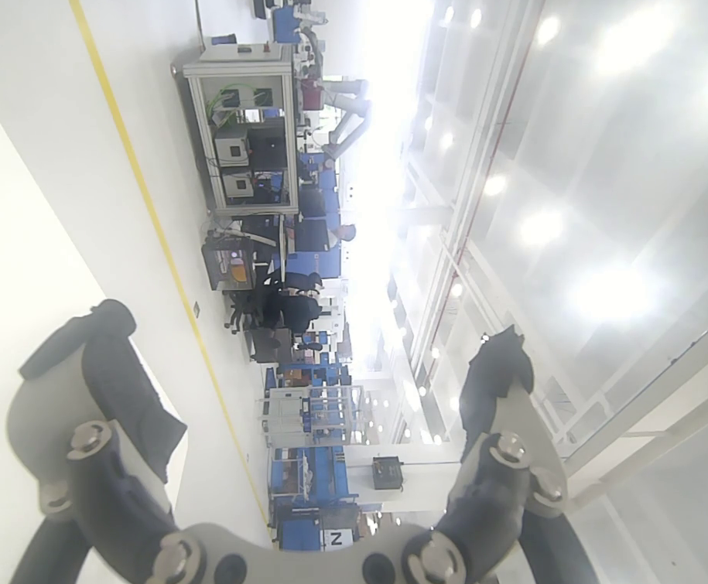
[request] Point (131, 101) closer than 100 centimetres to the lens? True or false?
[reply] False
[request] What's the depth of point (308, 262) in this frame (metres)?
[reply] 4.524
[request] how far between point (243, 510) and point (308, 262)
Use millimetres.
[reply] 3141
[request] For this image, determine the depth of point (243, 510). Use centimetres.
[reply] 368.1
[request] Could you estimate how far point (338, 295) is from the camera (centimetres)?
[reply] 563.1
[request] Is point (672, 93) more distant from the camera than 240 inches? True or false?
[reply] False
